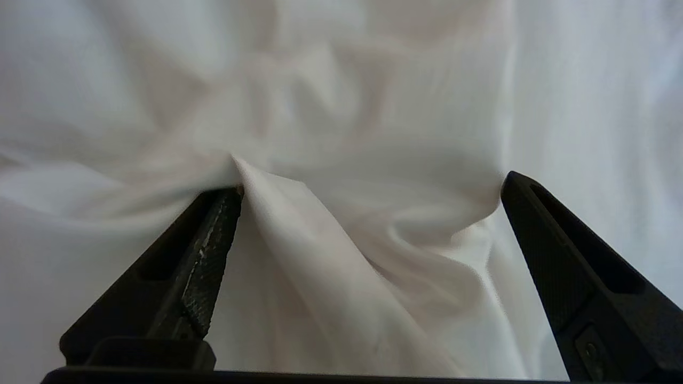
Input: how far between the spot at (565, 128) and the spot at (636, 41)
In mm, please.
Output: 76 millimetres
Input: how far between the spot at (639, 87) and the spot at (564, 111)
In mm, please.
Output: 56 millimetres
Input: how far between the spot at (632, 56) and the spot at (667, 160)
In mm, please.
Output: 65 millimetres
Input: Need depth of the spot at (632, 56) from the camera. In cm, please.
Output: 20.4 centimetres
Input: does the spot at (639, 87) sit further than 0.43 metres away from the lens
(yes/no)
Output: no
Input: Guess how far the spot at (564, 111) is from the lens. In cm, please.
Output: 19.0 centimetres
